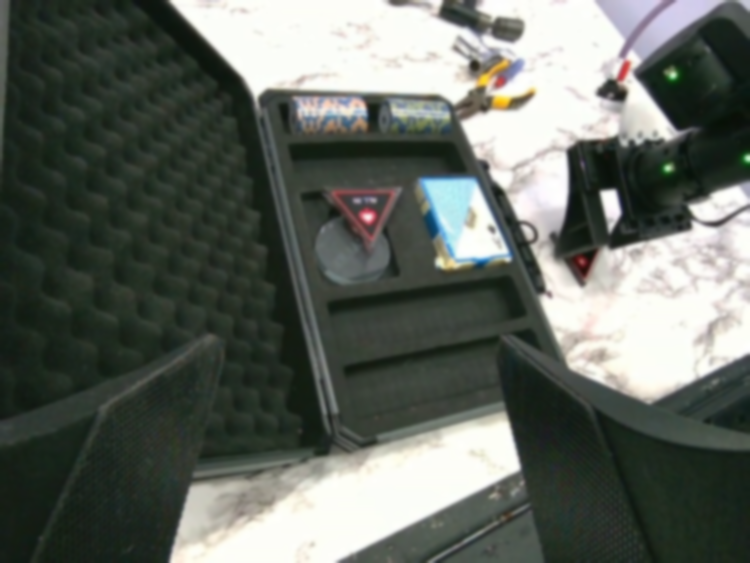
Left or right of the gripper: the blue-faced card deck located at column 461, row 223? right
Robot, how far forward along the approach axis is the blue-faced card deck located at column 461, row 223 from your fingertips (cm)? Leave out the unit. 22.5
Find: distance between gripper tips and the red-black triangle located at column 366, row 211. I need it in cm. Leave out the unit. 25.8
